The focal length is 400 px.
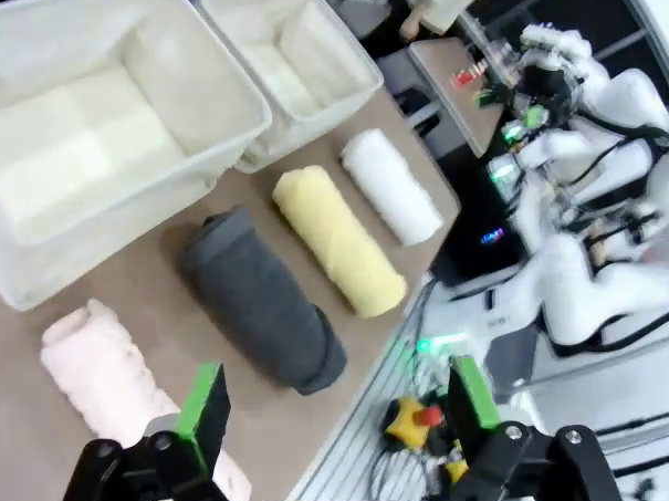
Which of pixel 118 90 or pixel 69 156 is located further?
pixel 118 90

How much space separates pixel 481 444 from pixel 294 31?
692 mm

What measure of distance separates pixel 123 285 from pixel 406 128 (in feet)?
2.498

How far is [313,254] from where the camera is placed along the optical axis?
1.783 feet

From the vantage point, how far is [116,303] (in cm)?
33.4

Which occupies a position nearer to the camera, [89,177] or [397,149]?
[89,177]

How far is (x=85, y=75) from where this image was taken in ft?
1.210

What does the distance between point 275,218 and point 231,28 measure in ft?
0.990

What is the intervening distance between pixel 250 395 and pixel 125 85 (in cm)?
38.7

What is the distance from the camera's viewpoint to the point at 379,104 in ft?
2.863

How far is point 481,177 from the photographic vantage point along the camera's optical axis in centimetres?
178.7

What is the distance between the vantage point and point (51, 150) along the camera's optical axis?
0.324m

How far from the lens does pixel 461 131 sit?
5.628ft

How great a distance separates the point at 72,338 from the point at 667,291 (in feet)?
2.892

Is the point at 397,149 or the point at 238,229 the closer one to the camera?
the point at 238,229

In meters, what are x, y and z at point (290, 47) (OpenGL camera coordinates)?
(-0.077, 0.359, -0.643)

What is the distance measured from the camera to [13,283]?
256mm

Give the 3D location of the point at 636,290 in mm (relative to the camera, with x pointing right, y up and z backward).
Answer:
(567, -71, -602)

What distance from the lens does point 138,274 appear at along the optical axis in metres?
0.360

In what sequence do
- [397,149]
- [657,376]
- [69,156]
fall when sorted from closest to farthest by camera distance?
[69,156] → [397,149] → [657,376]

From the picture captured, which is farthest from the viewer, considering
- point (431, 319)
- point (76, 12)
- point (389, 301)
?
point (431, 319)

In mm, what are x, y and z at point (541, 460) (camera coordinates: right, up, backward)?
(54, -55, -85)

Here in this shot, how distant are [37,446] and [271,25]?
670 mm
